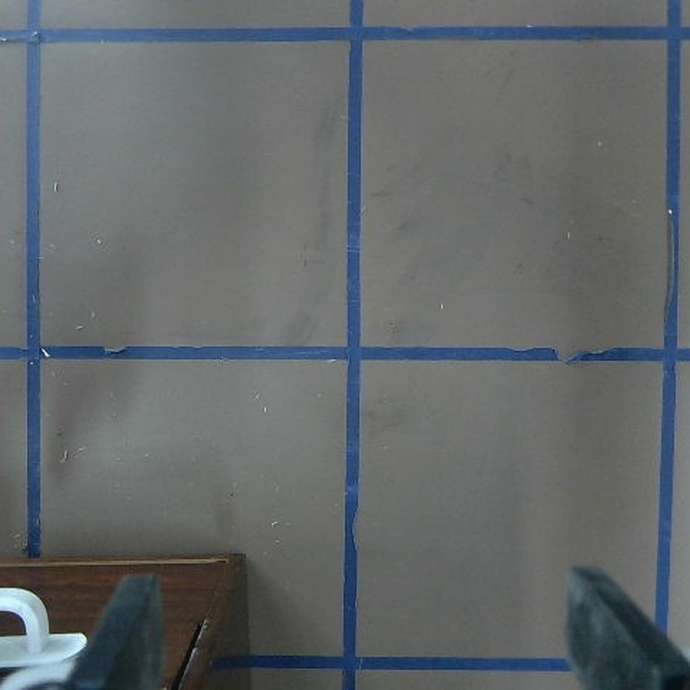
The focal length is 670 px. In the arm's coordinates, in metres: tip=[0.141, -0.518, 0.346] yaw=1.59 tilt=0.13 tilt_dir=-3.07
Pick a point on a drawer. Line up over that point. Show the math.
Drawer: pixel (62, 595)
Spot straight below the gripper: (333, 436)
Error right in the image: about -0.191 m
Error up in the image: about -0.101 m
Image right, in the arm's axes = (cos(yaw), sin(yaw)) = (cos(1.59), sin(1.59)) = (-0.019, 1.000)
Image up, in the arm's axes = (-sin(yaw), cos(yaw)) = (-1.000, -0.019)
Move = error right * image right + error up * image up = -0.191 * (-0.019, 1.000) + (-0.101) * (-1.000, -0.019) = (0.105, -0.189) m
Target = tip + move = (0.141, -0.518) + (0.105, -0.189) = (0.246, -0.707) m
Length of the move = sqrt(0.105^2 + (-0.189)^2) = 0.216 m
Already lined up (within 0.02 m)? 0.216 >= 0.02, so no
